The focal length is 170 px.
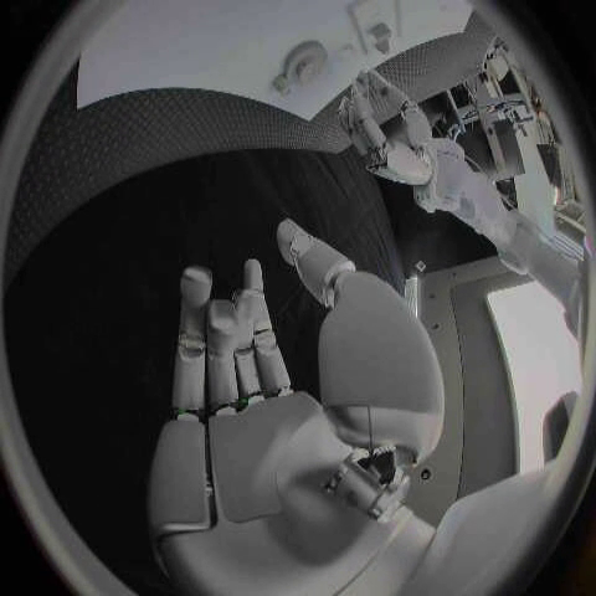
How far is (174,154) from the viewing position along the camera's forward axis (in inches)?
6.73

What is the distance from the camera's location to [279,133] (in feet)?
0.986

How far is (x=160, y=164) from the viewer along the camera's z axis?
0.545ft

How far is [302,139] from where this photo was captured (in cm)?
38.1

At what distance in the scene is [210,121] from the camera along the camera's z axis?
0.165 metres

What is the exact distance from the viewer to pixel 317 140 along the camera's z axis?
1.420ft

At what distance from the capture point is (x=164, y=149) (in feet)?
0.489
